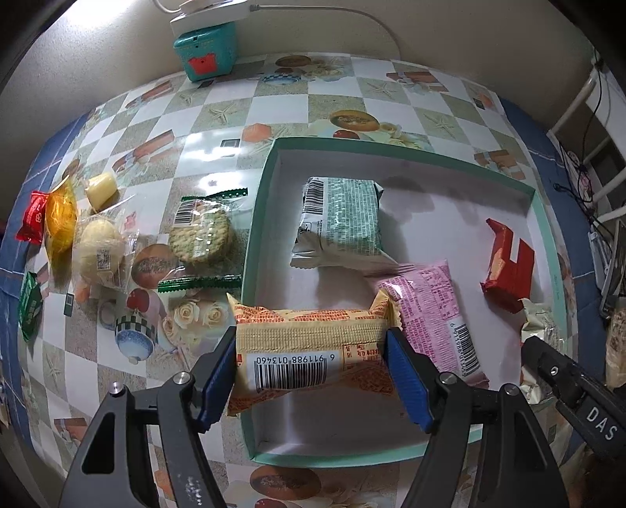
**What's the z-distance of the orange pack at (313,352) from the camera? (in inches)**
approx. 3.8 in

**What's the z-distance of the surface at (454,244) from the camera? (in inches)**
approx. 7.0 in

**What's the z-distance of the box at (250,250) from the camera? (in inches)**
approx. 5.7 in

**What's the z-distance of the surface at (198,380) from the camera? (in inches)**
approx. 2.8 in

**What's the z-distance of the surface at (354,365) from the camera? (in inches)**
approx. 3.8 in

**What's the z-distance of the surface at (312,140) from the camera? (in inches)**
approx. 6.7 in

